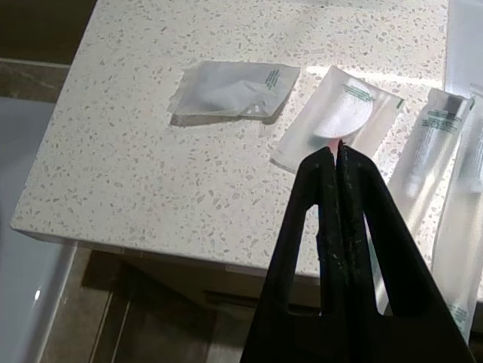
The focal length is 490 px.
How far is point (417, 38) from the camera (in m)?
0.410
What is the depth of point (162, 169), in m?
0.376
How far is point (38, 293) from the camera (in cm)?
55.2
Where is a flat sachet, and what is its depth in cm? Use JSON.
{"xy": [234, 89], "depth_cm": 38.0}
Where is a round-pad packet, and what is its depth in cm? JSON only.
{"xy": [341, 119], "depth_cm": 37.4}
